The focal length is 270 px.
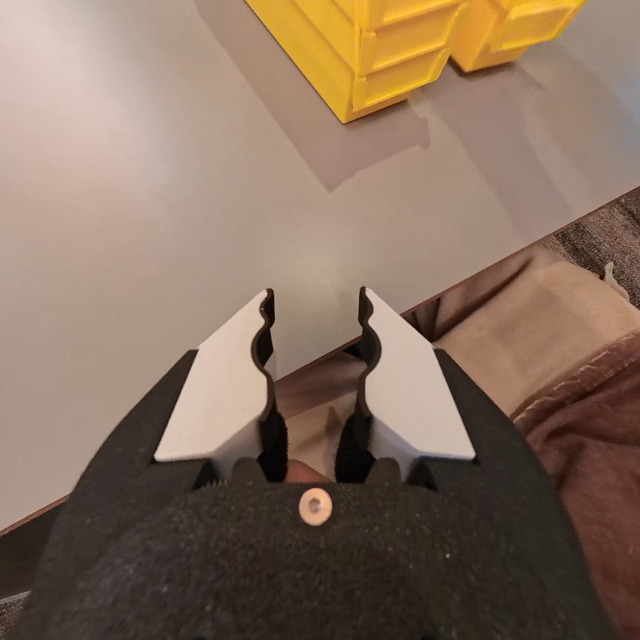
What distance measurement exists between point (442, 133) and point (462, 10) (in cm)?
8.0

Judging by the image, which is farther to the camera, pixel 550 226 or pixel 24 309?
pixel 550 226

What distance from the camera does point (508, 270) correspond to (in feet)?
0.948

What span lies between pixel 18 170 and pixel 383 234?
0.301m

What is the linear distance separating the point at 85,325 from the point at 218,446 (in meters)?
0.187

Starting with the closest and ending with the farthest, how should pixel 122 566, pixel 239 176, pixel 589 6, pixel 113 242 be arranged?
pixel 122 566, pixel 113 242, pixel 239 176, pixel 589 6

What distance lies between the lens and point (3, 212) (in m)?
0.205

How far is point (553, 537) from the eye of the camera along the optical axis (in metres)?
0.049

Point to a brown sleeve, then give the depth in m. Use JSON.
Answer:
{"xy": [588, 433], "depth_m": 0.218}

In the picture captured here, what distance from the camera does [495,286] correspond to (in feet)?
0.950

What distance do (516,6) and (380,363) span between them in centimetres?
36.5

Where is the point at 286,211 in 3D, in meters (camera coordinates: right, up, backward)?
(-0.028, 0.091, -0.225)

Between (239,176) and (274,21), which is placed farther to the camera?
(274,21)

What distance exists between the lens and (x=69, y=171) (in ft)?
0.722

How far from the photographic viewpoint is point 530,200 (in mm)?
246

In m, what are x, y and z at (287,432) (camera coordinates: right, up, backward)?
(-0.027, -0.093, -0.222)

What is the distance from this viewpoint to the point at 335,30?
198 millimetres

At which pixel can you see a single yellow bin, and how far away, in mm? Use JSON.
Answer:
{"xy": [512, 38], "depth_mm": 255}

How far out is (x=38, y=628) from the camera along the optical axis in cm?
4.0

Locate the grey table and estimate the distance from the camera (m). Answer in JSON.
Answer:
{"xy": [138, 207], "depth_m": 0.215}
